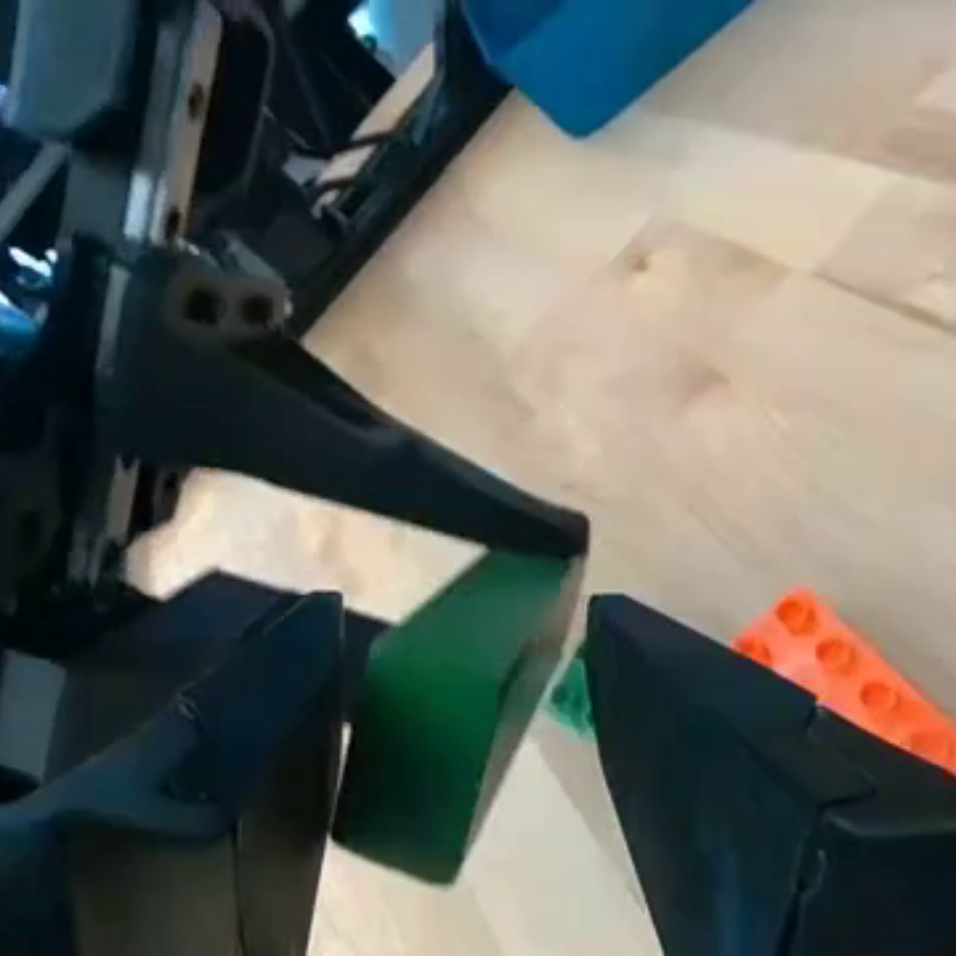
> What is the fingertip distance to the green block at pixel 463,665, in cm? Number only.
2.3
